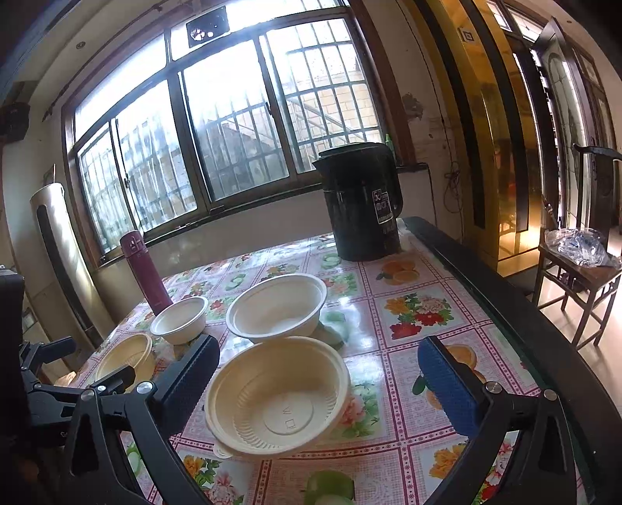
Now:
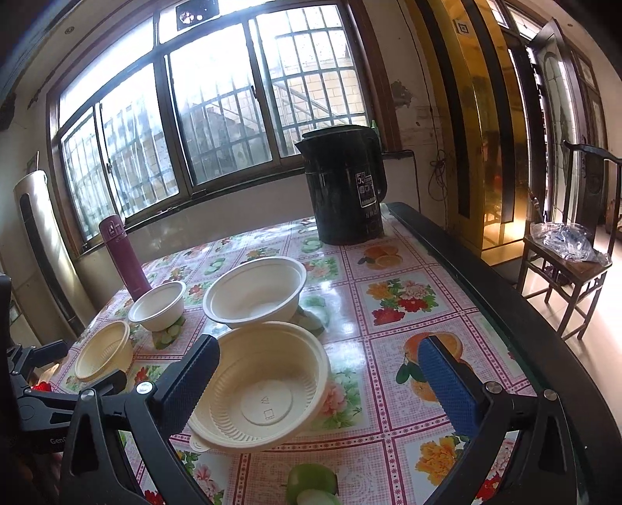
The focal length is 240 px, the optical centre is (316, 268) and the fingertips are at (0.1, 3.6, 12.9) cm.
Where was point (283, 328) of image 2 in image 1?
[304, 342]
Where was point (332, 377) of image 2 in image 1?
[352, 389]
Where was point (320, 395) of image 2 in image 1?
[340, 406]
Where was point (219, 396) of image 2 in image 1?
[242, 407]
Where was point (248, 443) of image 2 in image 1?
[269, 450]
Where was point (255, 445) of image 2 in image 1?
[275, 452]
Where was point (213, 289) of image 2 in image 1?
[235, 305]
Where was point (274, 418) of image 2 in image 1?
[295, 428]
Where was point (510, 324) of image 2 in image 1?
[523, 335]
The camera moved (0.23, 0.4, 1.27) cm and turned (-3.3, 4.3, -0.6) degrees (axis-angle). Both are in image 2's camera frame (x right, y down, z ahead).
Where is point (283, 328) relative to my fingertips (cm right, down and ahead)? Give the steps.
In image 1: (304, 342)
Lens distortion: small
With the camera's turn undone = (304, 342) rotated by (3.3, -4.3, 0.6) degrees = (285, 327)
Disparity in x = 285 - 283 = 2 px, too small to triangulate
Estimated depth ~ 24.4 cm
Right of the camera ~ -3.5 cm
Down from the camera ~ 6.3 cm
From the fingertips = (right, down, depth) - fingertips = (-3.5, 6.3, 24.4) - (0.1, 3.6, 12.9) = (-3.6, 2.7, 11.5) cm
Between the fingers? no
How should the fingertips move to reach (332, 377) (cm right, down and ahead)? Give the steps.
In image 1: (352, 389)
Lens distortion: too large to triangulate
Estimated depth ~ 22.7 cm
Right of the camera ~ 1.6 cm
Down from the camera ~ 11.2 cm
From the fingertips = (right, down, depth) - fingertips = (1.6, 11.2, 22.7) - (0.1, 3.6, 12.9) = (1.5, 7.6, 9.8) cm
Between the fingers? no
